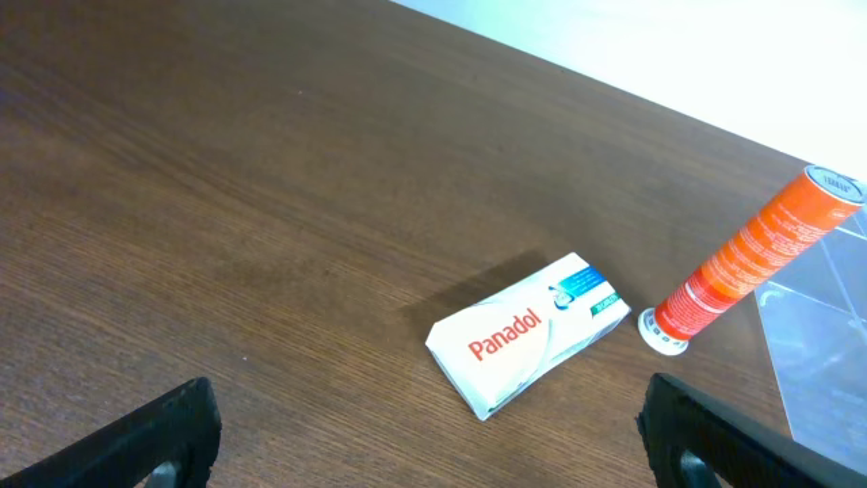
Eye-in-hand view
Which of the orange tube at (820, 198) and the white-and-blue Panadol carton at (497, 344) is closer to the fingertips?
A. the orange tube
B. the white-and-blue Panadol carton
B

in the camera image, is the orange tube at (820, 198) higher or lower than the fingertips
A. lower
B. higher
B

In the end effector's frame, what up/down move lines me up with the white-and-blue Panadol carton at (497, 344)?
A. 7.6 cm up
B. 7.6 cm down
B

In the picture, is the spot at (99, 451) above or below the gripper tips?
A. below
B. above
A

